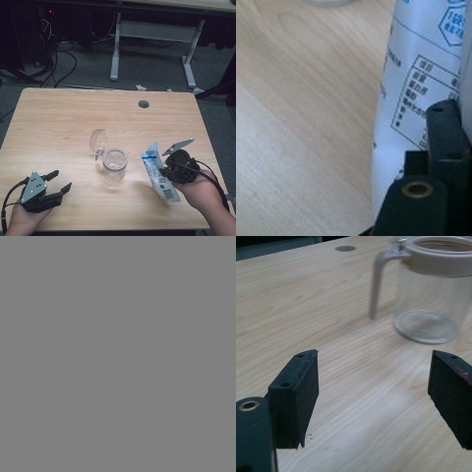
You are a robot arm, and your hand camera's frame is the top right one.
[request] How much depth separates the spot at (394, 129) from the spot at (270, 77) in cm? Leave out the unit.
[reply] 10.1
[request] Please give distance of the spot at (416, 118) from the spot at (270, 77). Use cm. Leave out the unit.
[reply] 12.9
[request] farther from camera: the spot at (415, 206) than the spot at (416, 118)? Yes or no?
[reply] no
[request] At what distance from the camera does the spot at (348, 194) appear in cm? Leave out the unit.
[reply] 21.2
[request] Distance from camera to the spot at (426, 75) minus distance to the spot at (405, 216): what is it in cm? Leave out the unit.
[reply] 4.9
